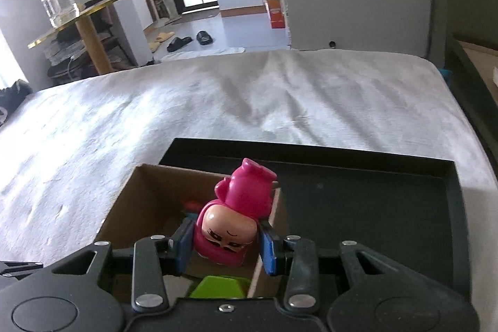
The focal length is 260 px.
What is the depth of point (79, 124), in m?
0.609
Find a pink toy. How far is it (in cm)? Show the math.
Position in the image: (226, 228)
Edge pixels: (209, 258), (261, 165)
Span in the image = sqrt((261 - 209)**2 + (258 - 165)**2) = 107 px
Real span ~ 5.3 cm
Depth = focal length * real span / span in the image = 260 * 5.3 / 107 = 12.9 cm
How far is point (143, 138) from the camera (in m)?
0.464
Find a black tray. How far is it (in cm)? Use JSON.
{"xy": [396, 205], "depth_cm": 26.7}
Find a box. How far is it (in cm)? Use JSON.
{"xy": [272, 3], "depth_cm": 182.5}
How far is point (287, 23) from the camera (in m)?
1.417
